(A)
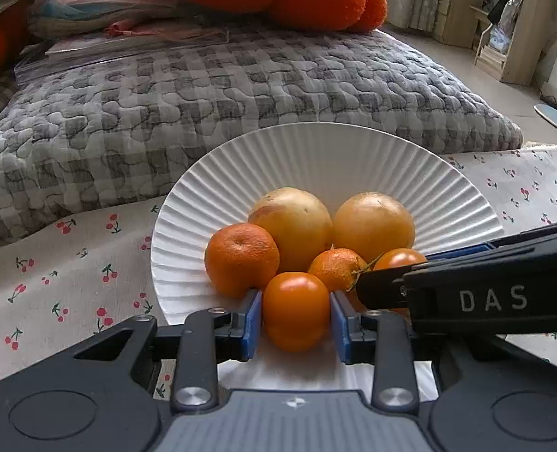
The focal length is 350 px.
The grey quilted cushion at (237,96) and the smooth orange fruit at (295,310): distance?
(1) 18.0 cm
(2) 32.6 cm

1

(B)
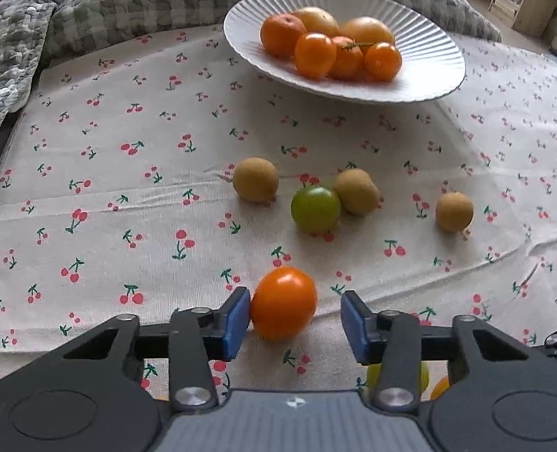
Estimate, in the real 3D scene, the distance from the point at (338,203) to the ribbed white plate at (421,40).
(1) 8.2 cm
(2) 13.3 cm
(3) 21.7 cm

3

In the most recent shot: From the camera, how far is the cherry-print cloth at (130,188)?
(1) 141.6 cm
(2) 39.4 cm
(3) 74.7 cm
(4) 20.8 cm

4

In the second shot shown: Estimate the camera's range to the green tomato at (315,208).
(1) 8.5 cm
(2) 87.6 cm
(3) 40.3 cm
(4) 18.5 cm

4

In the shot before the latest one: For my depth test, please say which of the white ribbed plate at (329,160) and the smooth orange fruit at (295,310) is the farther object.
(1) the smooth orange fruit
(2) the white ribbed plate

2

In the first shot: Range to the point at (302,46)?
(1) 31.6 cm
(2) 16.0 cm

1

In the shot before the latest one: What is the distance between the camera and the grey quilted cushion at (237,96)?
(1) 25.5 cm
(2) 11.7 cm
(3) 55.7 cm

1

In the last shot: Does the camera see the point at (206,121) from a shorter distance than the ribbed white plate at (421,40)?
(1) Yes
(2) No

1

